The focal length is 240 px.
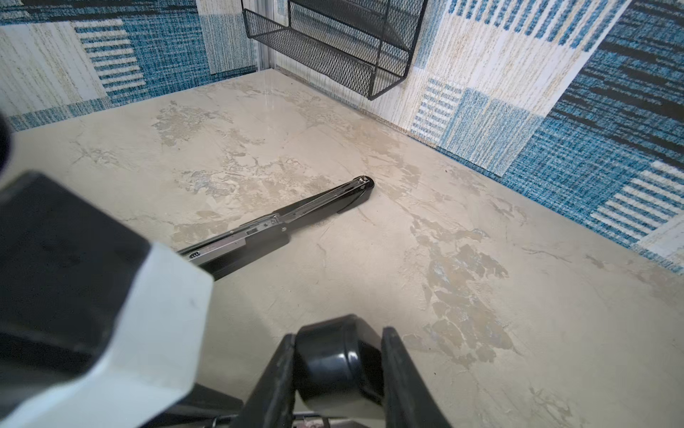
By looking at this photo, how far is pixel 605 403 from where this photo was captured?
220 mm

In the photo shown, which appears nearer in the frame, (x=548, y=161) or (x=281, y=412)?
(x=281, y=412)

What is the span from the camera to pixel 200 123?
1.374ft

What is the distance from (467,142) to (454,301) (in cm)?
32.3

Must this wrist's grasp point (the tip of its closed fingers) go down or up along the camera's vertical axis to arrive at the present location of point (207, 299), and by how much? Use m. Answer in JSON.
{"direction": "up", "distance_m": 0.027}

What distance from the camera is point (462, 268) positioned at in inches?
11.60

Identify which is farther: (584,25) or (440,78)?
(440,78)

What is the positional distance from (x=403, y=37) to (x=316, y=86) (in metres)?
0.239

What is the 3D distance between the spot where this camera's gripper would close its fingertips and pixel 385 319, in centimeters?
16.3

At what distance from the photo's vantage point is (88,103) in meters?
0.442

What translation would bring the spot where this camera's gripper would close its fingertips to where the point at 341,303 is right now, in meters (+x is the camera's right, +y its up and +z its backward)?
(0.005, -0.038, -0.151)

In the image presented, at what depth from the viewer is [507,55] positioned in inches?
14.84

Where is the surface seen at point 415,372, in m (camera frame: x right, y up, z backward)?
(0.023, -0.045, -0.072)

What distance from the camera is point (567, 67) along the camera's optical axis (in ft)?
1.126

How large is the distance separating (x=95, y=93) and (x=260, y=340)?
1.777 ft

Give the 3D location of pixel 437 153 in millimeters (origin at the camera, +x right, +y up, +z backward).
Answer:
(190, 104, -461)

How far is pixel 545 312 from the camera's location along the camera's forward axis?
0.891 ft

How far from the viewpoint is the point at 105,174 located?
1.032 feet

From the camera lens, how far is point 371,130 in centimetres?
48.5

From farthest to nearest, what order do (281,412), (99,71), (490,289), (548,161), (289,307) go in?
(99,71)
(548,161)
(490,289)
(289,307)
(281,412)

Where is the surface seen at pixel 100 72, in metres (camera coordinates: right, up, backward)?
(-0.430, 0.234, -0.435)

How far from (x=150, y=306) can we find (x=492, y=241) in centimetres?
37.8

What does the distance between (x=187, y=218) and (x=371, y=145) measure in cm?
31.5

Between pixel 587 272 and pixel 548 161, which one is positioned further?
pixel 548 161

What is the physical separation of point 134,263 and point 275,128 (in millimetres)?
423

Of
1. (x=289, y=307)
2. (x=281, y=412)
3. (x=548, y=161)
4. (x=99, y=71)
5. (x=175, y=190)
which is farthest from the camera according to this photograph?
(x=99, y=71)

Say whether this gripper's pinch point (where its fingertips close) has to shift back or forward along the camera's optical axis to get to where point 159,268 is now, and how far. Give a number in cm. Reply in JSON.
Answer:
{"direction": "back", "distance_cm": 3.6}
